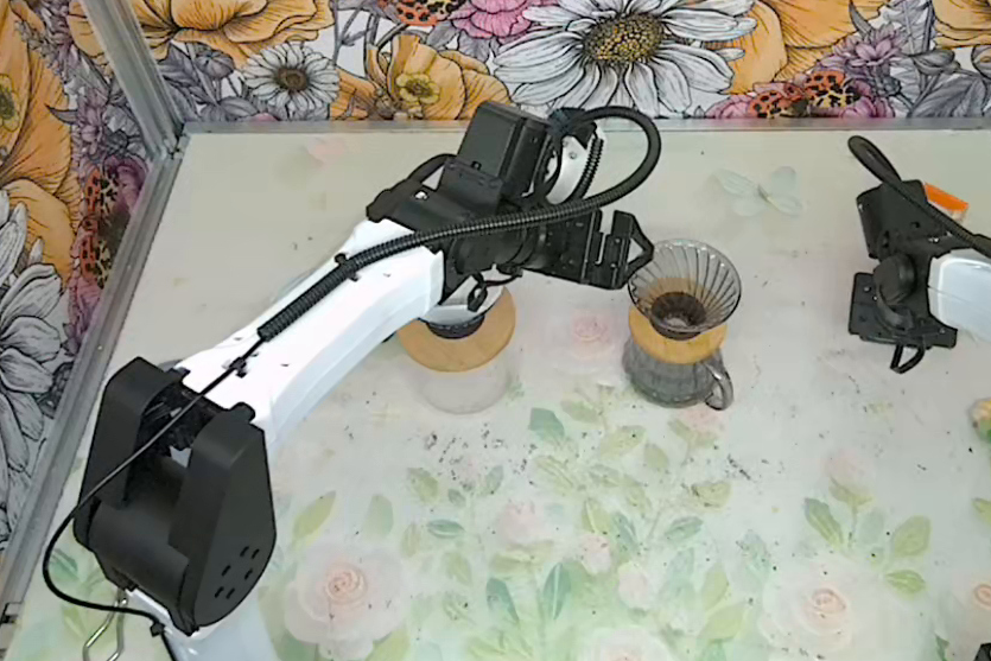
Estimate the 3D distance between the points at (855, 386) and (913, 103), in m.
0.472
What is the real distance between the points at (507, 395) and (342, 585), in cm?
24.8
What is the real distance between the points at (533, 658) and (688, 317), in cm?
35.2
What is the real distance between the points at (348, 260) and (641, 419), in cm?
49.4
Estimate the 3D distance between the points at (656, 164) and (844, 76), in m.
0.664
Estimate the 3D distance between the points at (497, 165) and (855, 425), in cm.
53.5
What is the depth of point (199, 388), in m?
0.483
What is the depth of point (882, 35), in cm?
117.5
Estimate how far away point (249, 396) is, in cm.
48.4
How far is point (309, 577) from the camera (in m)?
0.855
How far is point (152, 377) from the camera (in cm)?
48.2
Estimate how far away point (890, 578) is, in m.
0.860
